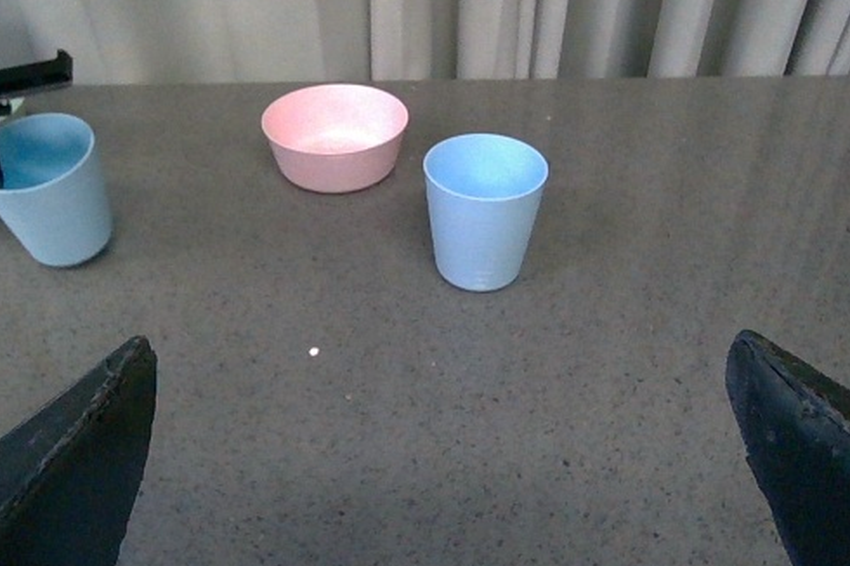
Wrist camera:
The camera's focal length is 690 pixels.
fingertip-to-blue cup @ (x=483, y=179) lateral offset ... 60 mm to the right
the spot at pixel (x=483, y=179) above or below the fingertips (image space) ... above
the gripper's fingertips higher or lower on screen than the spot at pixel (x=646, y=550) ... higher
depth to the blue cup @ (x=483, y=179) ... 473 mm
